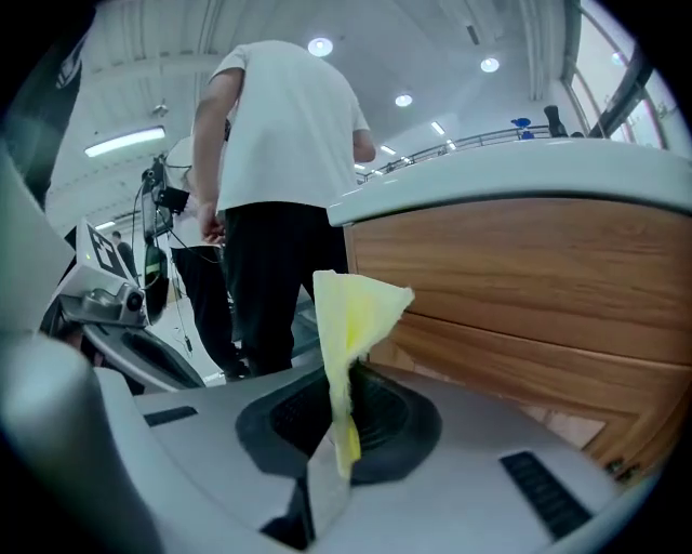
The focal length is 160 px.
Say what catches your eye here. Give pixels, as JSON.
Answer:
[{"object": "cabinet door", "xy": [519, 293]}]

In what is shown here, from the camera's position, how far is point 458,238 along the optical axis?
0.244ft

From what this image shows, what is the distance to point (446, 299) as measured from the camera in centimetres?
8.9

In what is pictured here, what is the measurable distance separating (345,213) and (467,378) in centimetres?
15.3

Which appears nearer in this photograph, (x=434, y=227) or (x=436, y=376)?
(x=434, y=227)

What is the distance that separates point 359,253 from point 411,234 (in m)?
0.050

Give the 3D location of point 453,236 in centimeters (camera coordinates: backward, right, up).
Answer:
(-7.6, 5.8, 2.3)

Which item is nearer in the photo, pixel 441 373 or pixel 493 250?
pixel 493 250

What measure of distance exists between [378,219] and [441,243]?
0.046 meters

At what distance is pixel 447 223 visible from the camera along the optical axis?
0.251ft

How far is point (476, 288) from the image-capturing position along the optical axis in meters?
0.073

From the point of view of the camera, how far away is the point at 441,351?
3.88 inches

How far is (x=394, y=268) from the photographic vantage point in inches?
4.44

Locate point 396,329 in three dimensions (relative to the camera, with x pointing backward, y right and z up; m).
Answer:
(-0.126, 0.042, -0.041)

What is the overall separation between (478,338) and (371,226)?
0.334 ft

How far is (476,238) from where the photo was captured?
6.7cm

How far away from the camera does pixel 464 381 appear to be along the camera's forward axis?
0.292ft
